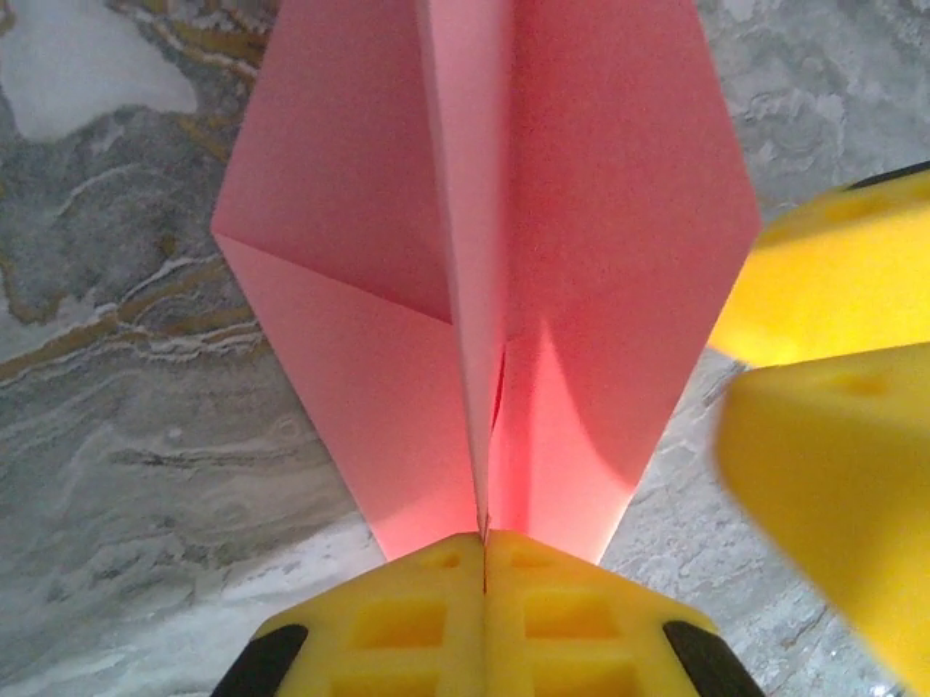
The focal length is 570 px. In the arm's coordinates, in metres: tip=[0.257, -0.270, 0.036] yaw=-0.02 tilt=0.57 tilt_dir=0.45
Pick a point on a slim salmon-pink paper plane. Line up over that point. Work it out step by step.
Slim salmon-pink paper plane: pixel (573, 250)
Spot straight below the gripper: (439, 524)
Gap right in the picture ≈ 0.016 m
Gap up in the picture ≈ 0.050 m
Picture right, in the arm's axes = (cos(yaw), sin(yaw)) = (cos(-0.02), sin(-0.02)) = (1.000, -0.020)
Picture up, in the arm's axes = (-sin(yaw), cos(yaw)) = (0.020, 1.000)
Move = gap right × picture right + gap up × picture up = 0.016 × (1.000, -0.020) + 0.050 × (0.020, 1.000) = (0.017, 0.050) m
New position = tip + move = (0.257, -0.270) + (0.017, 0.050) = (0.274, -0.220) m
Length of the move = √(0.017² + 0.050²) = 0.053 m
Already lined up (within 0.02 m)? 0.053 ≥ 0.02, so no
